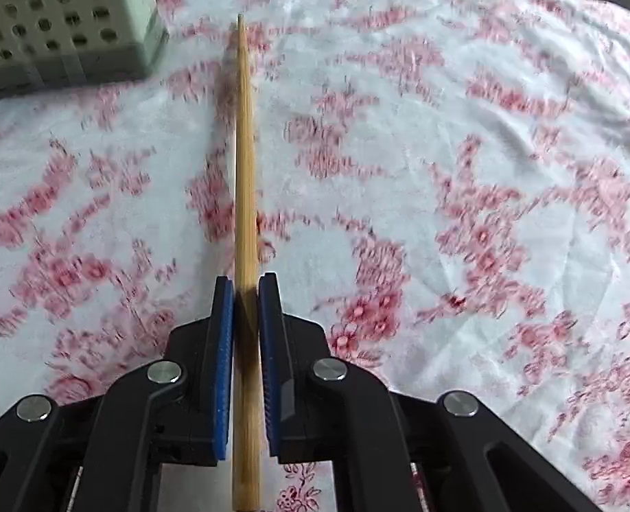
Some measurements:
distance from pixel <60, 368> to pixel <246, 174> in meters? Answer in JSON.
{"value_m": 0.098}
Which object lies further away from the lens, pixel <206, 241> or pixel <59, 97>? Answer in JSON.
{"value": "pixel <59, 97>"}
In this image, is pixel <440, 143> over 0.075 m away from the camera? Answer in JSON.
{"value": true}
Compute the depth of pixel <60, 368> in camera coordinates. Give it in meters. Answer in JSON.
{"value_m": 0.122}
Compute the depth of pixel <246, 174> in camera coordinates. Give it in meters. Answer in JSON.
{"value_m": 0.154}
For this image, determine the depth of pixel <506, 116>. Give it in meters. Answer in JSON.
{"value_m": 0.197}
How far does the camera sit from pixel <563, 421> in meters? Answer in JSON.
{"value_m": 0.117}
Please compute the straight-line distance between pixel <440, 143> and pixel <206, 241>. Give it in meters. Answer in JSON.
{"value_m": 0.112}
